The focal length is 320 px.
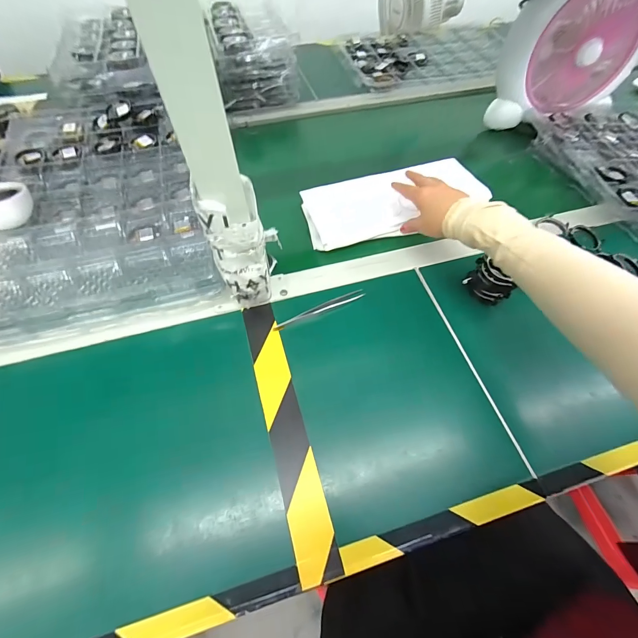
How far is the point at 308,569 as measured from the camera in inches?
11.06

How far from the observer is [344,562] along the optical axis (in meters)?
0.285

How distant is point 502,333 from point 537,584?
290 millimetres

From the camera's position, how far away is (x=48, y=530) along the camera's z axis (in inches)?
40.96

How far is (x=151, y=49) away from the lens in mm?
201

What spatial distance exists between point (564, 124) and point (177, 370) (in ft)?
3.289

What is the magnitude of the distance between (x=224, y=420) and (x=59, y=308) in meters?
0.612

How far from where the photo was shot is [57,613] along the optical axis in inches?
45.65

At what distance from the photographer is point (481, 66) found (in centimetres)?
79.8

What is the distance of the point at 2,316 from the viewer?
373mm

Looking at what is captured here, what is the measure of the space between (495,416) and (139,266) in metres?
0.463

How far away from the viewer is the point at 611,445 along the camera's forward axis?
306mm

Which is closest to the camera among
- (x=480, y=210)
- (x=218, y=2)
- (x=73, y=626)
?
(x=480, y=210)

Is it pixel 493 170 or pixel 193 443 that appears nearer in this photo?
pixel 493 170

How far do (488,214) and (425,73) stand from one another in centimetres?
67.8

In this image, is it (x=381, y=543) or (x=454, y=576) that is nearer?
(x=381, y=543)

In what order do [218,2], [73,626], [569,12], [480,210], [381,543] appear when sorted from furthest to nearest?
1. [73,626]
2. [218,2]
3. [569,12]
4. [480,210]
5. [381,543]

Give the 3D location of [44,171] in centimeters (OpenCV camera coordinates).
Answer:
(-43.3, -23.3, 50.6)

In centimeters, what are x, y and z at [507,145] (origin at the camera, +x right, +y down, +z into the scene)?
(42.5, -39.2, 72.3)

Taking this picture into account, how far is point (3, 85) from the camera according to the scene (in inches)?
31.69

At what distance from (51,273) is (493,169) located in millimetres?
896

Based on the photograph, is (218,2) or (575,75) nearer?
(575,75)

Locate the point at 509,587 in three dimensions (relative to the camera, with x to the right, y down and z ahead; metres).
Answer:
(0.227, 0.321, 0.383)
